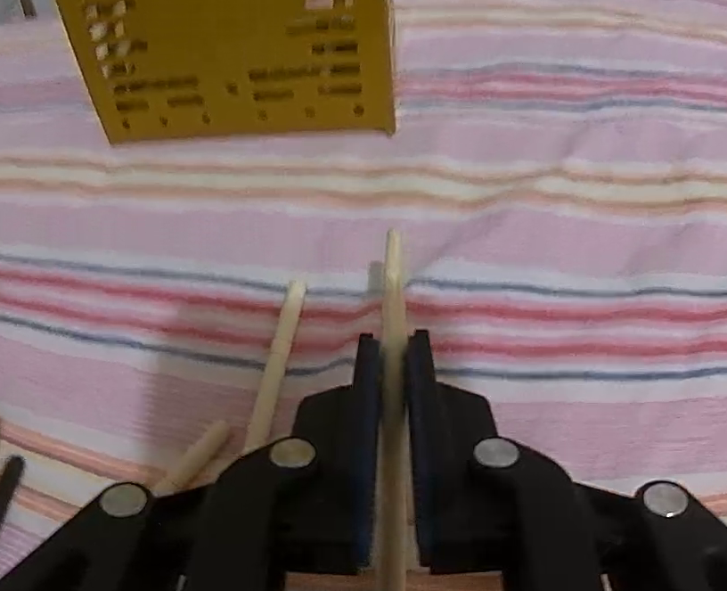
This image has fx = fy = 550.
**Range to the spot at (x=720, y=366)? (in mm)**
147 millimeters

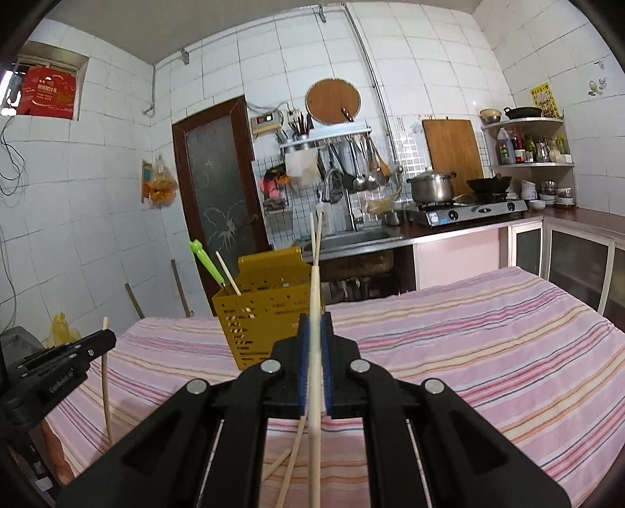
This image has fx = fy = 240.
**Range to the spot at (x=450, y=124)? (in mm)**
1341 millimeters

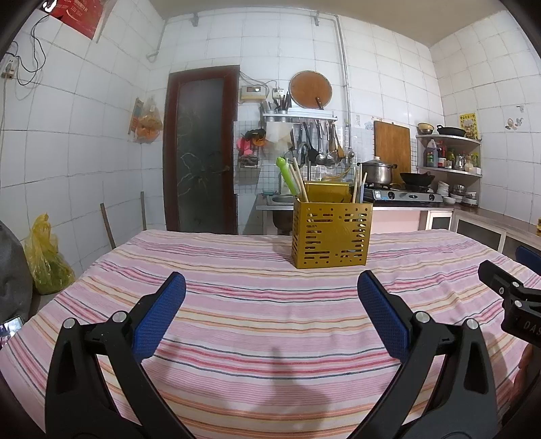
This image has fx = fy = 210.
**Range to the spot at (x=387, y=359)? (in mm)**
156 millimeters

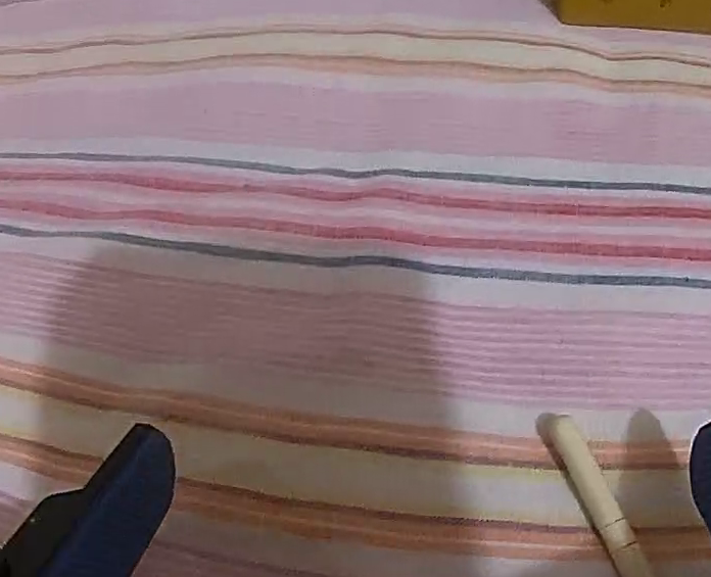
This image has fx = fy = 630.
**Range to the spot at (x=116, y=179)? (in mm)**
179 millimeters

